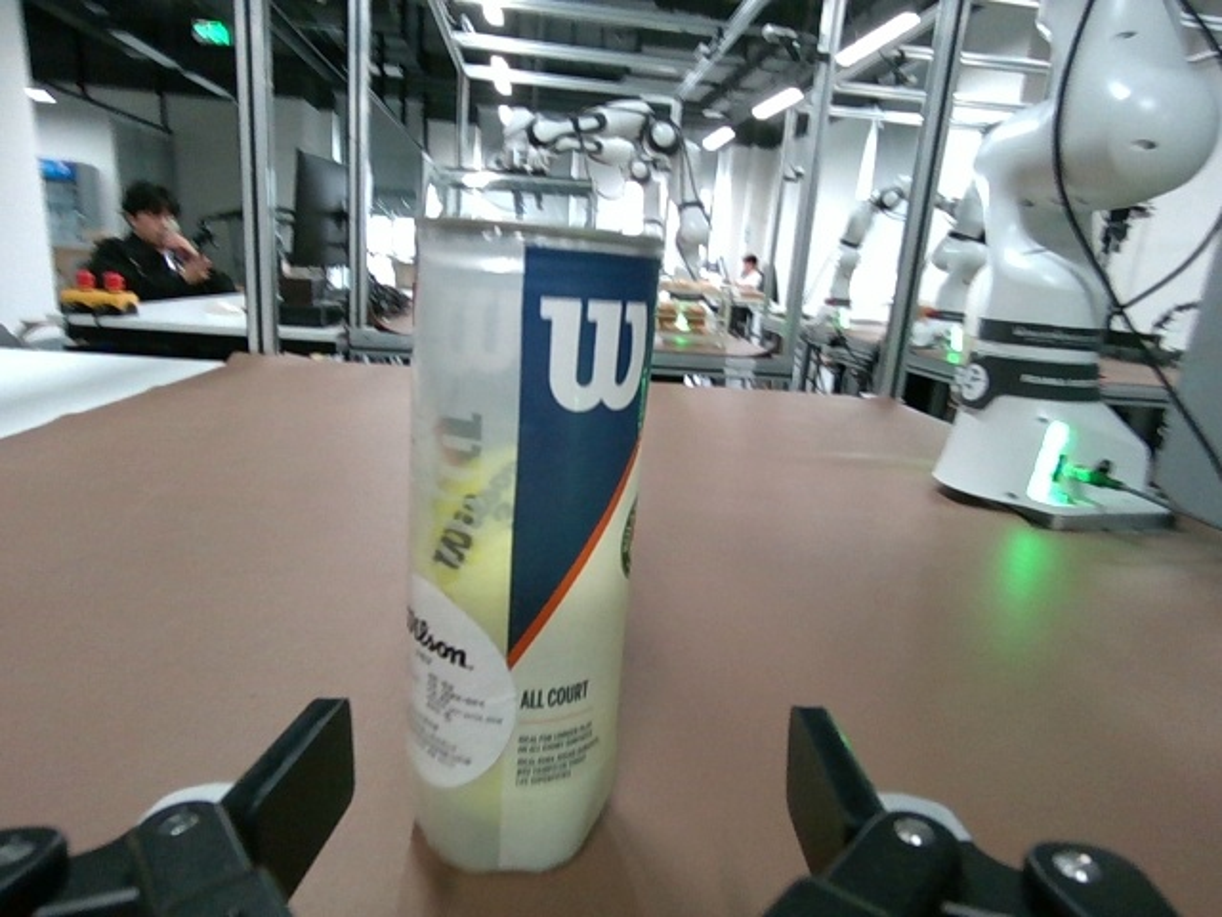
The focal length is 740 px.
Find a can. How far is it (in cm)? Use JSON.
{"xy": [531, 352], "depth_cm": 20.1}
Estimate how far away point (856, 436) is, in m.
1.03
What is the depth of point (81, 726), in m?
0.31
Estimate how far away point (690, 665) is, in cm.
39.7
